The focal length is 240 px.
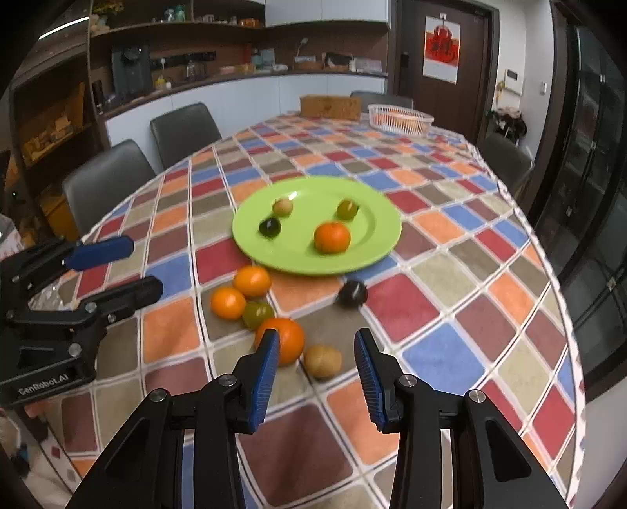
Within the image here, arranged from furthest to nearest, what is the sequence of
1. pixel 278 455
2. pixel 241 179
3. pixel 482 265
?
pixel 241 179 → pixel 482 265 → pixel 278 455

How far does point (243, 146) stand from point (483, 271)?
0.658 meters

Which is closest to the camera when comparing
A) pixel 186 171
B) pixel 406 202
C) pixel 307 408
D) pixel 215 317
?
pixel 307 408

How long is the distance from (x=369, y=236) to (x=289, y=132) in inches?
23.51

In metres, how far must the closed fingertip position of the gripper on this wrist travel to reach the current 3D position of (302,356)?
0.075

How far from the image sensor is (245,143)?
2.054ft

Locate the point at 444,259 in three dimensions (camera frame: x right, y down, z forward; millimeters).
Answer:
(162, -14, 278)

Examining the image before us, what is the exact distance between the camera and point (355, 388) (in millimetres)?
174

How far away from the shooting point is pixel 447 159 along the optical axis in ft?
1.846

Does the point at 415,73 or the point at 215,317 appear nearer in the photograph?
the point at 215,317

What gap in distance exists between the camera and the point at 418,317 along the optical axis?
0.722 ft

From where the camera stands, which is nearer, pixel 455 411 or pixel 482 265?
pixel 455 411

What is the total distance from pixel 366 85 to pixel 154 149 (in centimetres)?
158.2

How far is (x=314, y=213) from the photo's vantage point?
1.093 ft

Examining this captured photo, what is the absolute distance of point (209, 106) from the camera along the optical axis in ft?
3.511

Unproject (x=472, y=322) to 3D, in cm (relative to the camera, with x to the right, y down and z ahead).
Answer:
(16.3, 5.5, 21.2)

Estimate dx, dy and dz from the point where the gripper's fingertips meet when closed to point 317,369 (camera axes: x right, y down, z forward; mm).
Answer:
(-1, 37, 40)

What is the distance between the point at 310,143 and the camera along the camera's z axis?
593 millimetres

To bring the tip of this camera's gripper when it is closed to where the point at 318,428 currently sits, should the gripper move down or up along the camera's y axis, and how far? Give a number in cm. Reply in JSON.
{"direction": "down", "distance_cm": 8.2}

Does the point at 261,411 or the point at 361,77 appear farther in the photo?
the point at 361,77

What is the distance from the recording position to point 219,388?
71mm

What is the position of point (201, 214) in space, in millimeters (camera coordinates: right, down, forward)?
(-186, -89, 351)

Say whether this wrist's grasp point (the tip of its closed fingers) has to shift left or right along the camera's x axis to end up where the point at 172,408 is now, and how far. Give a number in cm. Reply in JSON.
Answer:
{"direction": "left", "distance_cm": 5.0}

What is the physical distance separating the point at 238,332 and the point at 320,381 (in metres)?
0.087

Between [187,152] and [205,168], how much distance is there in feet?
2.126

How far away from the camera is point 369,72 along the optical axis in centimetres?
148.3

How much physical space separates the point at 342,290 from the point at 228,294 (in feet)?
0.344
